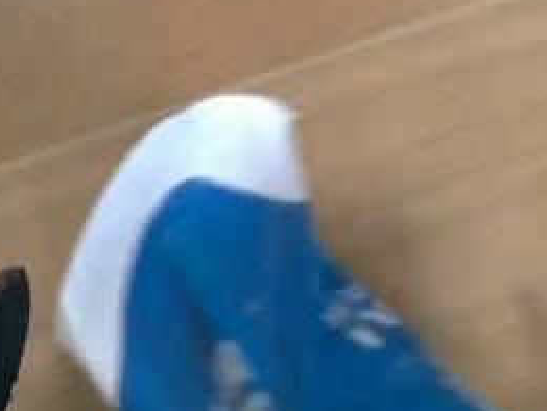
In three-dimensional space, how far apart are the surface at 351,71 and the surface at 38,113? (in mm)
98 millimetres.
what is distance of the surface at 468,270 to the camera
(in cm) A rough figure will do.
19 centimetres.
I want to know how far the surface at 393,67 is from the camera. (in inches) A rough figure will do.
8 inches.
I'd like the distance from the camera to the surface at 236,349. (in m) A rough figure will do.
0.12 metres.
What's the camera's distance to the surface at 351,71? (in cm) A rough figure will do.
21 centimetres.
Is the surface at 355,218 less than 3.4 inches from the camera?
No.
